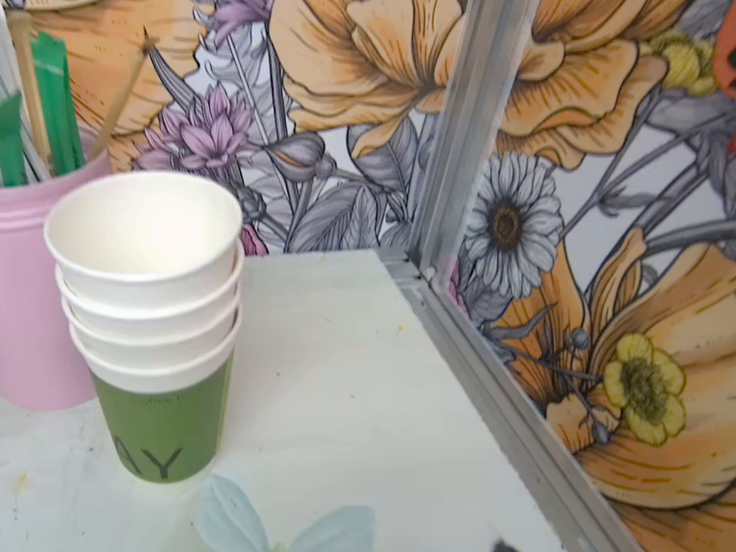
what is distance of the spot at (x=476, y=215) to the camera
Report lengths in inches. 20.9
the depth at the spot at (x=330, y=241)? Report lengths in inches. 21.7
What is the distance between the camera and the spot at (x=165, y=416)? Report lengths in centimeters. 23.0
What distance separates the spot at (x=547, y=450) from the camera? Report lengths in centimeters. 43.6
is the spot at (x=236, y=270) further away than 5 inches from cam Yep.
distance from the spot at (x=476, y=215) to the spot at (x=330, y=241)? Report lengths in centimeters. 14.5
